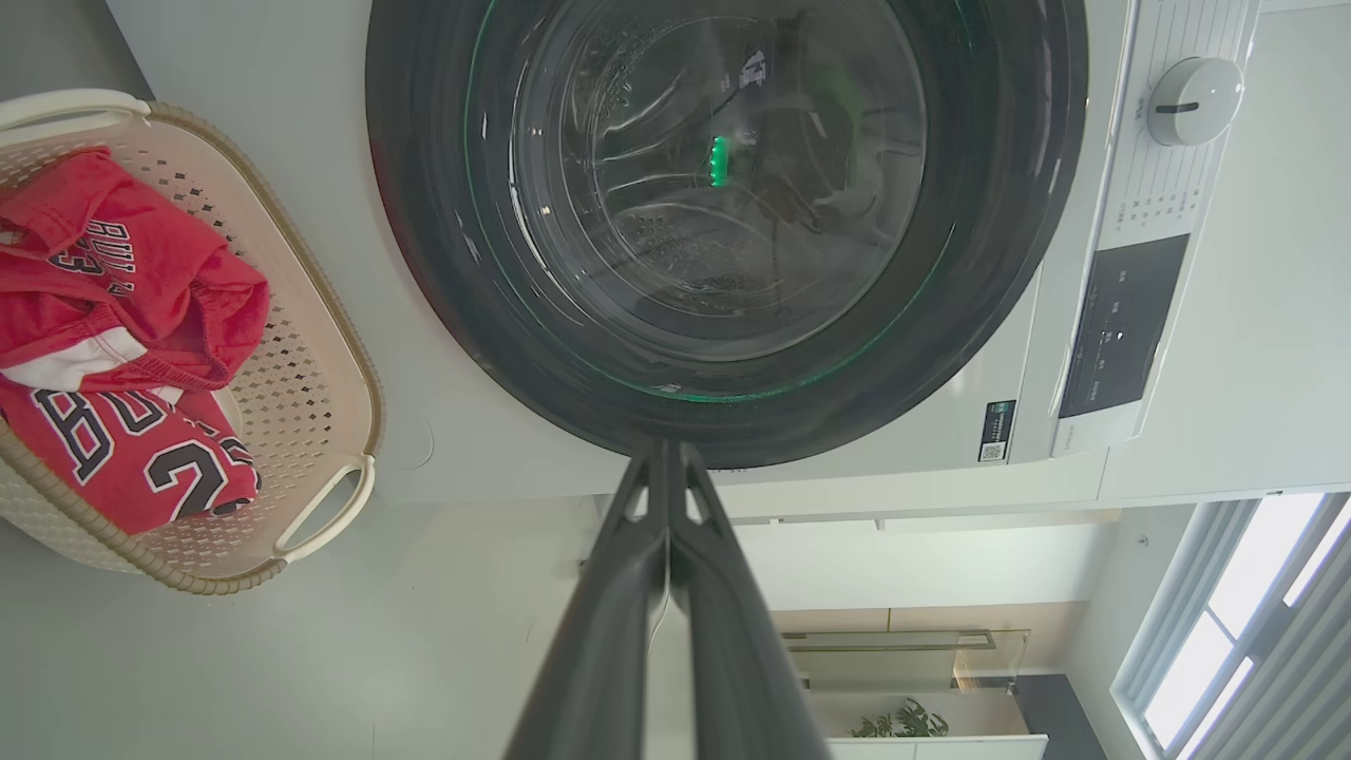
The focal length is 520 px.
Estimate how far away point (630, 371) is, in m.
0.409
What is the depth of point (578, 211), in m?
0.400
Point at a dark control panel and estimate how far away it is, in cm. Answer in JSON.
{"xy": [1124, 321], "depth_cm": 32.4}
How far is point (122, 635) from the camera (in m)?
0.349
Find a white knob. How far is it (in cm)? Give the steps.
Pixel: (1193, 100)
Opposite edges: (1195, 57), (1195, 146)
Span in the image = 146 − 57 = 89 px
Actual span ≈ 4.5 cm
Depth = focal length × actual span ÷ span in the image = 520 × 4.5 ÷ 89 = 26.3 cm
